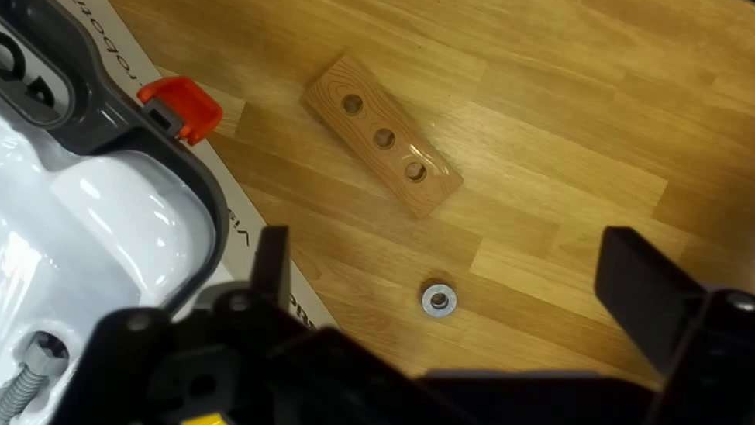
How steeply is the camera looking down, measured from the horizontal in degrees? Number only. 75
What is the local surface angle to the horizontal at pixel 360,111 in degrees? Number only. 7
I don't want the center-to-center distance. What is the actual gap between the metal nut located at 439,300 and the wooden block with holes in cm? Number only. 5.0
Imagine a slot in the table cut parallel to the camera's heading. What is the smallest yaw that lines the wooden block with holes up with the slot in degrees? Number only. 38
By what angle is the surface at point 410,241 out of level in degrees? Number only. 0
